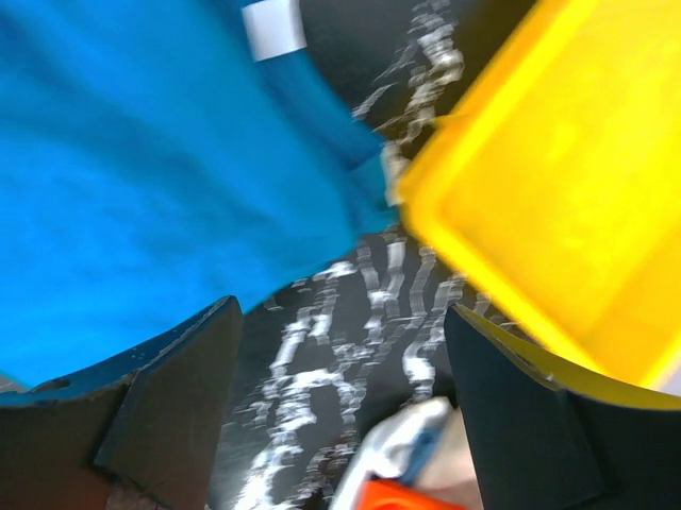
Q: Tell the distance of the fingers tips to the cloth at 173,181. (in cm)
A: roughly 10.3cm
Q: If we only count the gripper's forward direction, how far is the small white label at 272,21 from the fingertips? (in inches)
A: roughly 5.9in
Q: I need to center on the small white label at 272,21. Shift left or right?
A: left
